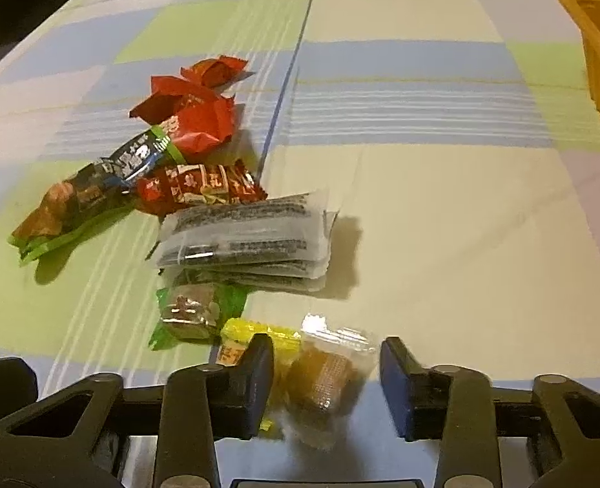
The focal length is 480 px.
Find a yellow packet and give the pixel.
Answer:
[280, 337]

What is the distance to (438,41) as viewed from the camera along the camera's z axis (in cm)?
35.7

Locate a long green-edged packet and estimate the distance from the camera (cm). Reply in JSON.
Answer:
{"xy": [95, 192], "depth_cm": 24.9}

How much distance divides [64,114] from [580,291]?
1.259ft

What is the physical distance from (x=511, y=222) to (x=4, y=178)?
13.19 inches

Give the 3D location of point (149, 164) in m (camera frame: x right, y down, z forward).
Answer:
(-0.084, -0.044, 0.260)

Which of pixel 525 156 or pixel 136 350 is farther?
pixel 525 156

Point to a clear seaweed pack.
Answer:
(247,241)

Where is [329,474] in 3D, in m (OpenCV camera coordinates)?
(0.009, 0.079, 0.152)

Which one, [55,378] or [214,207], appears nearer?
[55,378]

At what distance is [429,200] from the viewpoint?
0.235m

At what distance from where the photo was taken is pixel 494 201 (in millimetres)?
228

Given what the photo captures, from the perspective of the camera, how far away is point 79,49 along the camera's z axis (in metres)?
0.458

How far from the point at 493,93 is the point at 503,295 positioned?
168 millimetres

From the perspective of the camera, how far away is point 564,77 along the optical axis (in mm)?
302

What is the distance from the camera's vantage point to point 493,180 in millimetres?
239

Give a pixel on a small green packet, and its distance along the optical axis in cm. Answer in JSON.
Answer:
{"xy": [192, 312], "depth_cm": 19.5}

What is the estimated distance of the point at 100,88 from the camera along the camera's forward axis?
1.249 ft

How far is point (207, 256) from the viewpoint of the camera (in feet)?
0.674

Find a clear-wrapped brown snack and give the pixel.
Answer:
(325, 383)

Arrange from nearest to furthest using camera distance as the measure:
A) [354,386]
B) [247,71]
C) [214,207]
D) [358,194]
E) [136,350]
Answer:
[354,386] → [136,350] → [214,207] → [358,194] → [247,71]

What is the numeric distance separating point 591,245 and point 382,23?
284mm
